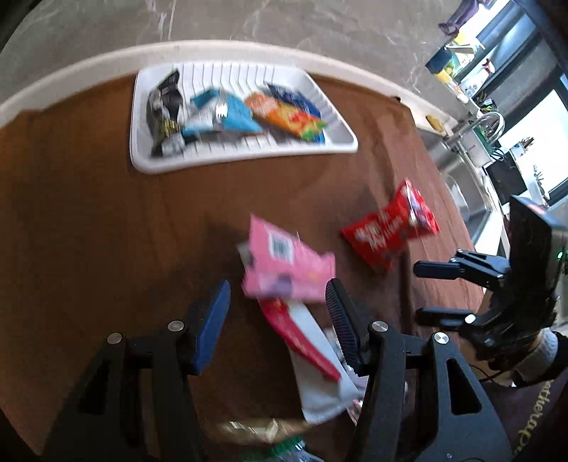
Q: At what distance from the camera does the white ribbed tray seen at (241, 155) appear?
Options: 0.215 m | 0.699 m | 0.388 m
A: 0.215 m
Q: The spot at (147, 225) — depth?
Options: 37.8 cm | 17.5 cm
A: 17.5 cm
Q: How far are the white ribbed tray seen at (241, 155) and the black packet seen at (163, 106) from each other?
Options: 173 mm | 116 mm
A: 116 mm
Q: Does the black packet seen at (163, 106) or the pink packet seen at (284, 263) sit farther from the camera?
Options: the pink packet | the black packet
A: the black packet
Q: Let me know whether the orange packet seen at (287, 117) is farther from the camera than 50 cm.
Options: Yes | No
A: No
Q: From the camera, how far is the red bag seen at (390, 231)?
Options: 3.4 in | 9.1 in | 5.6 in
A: 9.1 in
